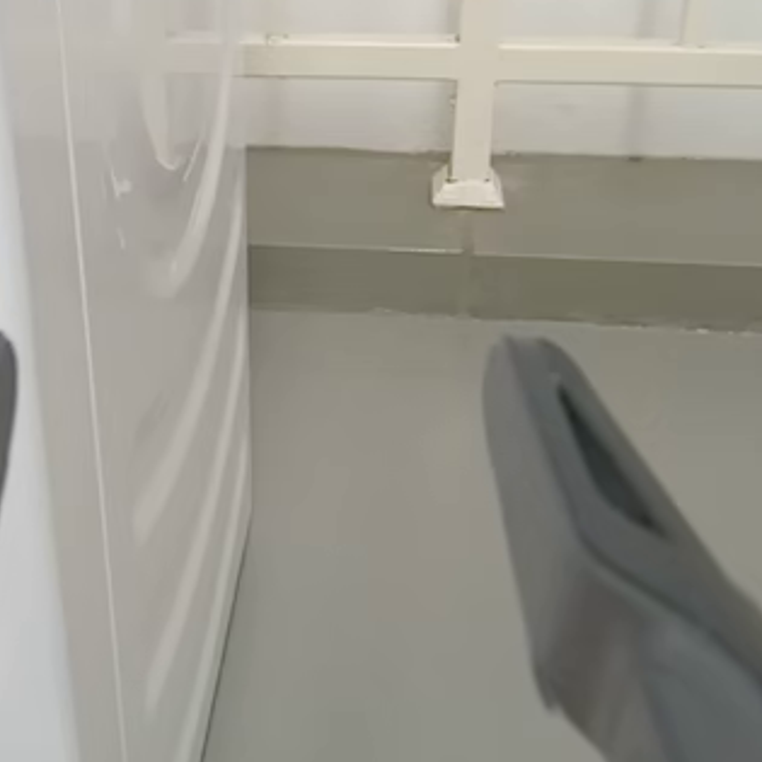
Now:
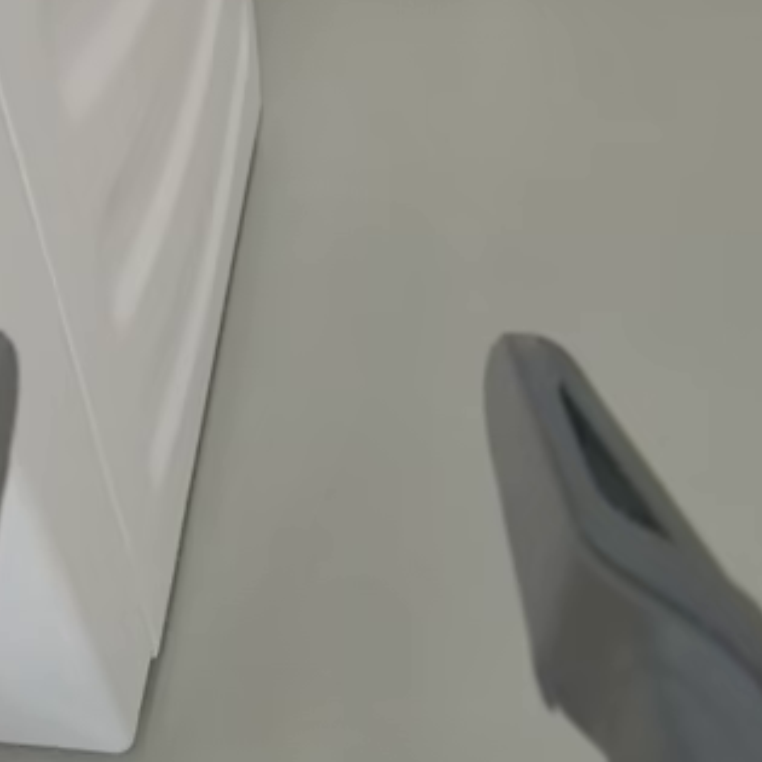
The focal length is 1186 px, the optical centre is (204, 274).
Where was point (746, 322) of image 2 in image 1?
hidden
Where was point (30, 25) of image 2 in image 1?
[123, 480]
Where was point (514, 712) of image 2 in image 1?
out of view
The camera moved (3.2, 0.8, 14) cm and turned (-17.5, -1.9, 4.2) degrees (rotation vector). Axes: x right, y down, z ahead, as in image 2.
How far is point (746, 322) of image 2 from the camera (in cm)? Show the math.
Match in image 1: hidden, so can't triangulate
Depth by eye ≈ 63.3 cm
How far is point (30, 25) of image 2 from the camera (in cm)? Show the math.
Match in image 1: (123, 480)
Lens distortion: small
Corrected for the turn = (123, 480) rotated by (17.5, 1.9, -4.2) degrees = (165, 119)
Disparity in x = 165 − 30 = 135 px
Pixels from centre = 165 − 204 = -39 px
Depth = (focal length × move right − pixels from centre × move ahead) ÷ disparity = (1186 × 3.2 − (-39) × 14) ÷ 135 = (3795.2 − (-546)) ÷ 135 = 4341.2 ÷ 135 = 32.2 cm
